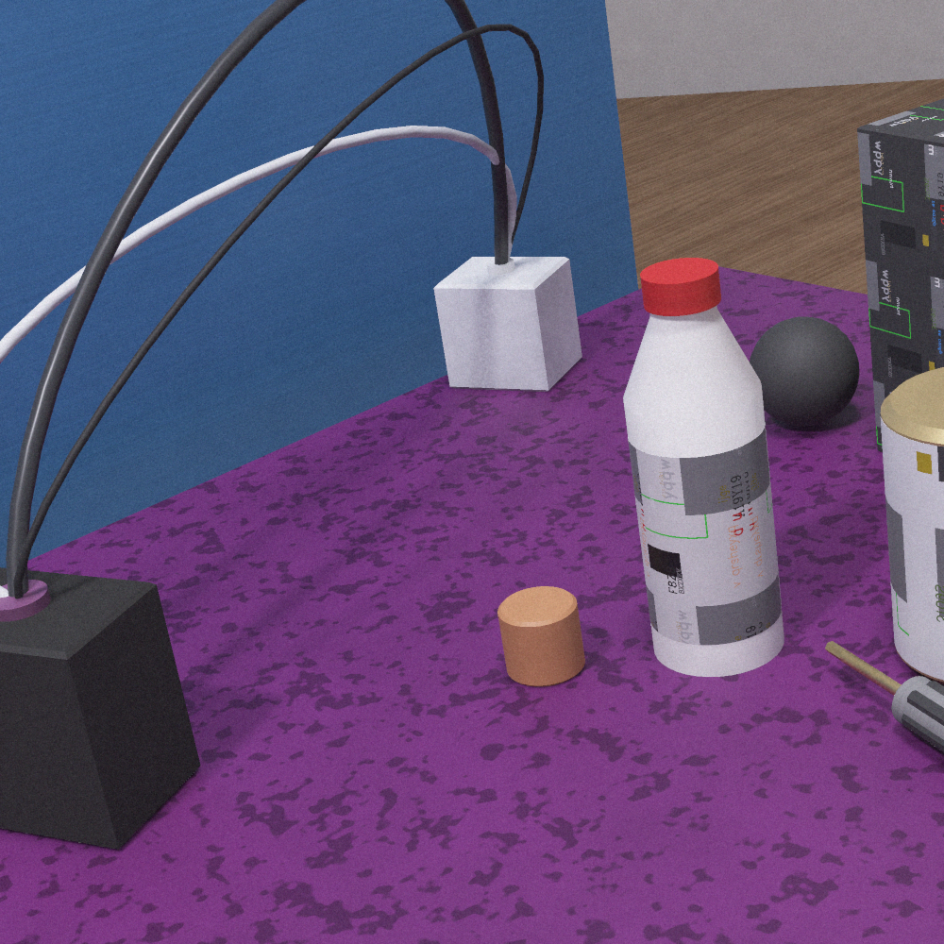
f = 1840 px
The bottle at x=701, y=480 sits 71.4 cm from the camera.
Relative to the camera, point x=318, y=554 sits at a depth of 90.9 cm.
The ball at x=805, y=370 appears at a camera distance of 92.9 cm.
